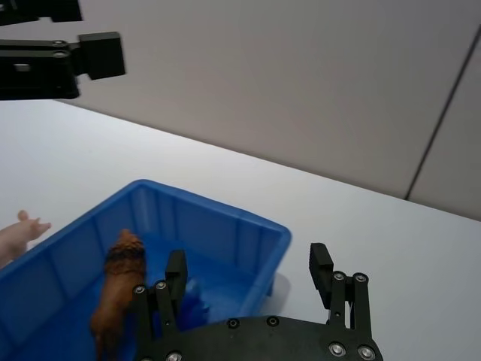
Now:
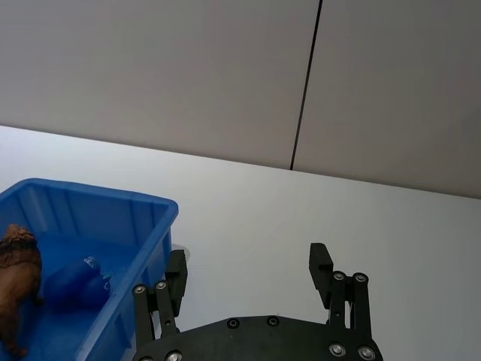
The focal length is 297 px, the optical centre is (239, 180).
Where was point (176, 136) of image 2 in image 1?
[278, 146]
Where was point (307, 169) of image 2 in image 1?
[425, 202]
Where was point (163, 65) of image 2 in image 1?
[278, 71]
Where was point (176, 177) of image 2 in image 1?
[276, 192]
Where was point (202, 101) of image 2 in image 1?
[314, 112]
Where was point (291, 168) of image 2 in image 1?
[407, 197]
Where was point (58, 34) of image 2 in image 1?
[179, 35]
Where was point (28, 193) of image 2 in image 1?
[139, 194]
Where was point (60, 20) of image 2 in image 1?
[183, 22]
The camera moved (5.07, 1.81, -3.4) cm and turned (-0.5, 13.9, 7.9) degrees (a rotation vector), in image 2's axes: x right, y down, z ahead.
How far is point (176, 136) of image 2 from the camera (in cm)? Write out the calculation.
In image 1: (278, 146)
Lens distortion: small
Without the rotation = (278, 146) rotated by (0.5, -13.9, -7.9) degrees = (201, 143)
Shift in x = 201 - 176 = 25 px
Pixels from centre = 201 - 239 = -38 px
Depth = (focal length × move right - pixels from centre × move ahead) / shift = (297 × 5.07 - (-38) × (-3.4)) / 25 = (1505.79 - 129.2) / 25 = 1376.59 / 25 = 55.1 cm
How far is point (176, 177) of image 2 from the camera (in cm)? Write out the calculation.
In image 1: (276, 192)
Lens distortion: small
Without the rotation = (276, 192) rotated by (0.5, -13.9, -7.9) degrees = (205, 189)
Shift in x = 205 - 176 = 29 px
Pixels from centre = 205 - 239 = -34 px
Depth = (focal length × move right - pixels from centre × move ahead) / shift = (297 × 5.07 - (-34) × (-3.4)) / 29 = (1505.79 - 115.6) / 29 = 1390.19 / 29 = 47.9 cm
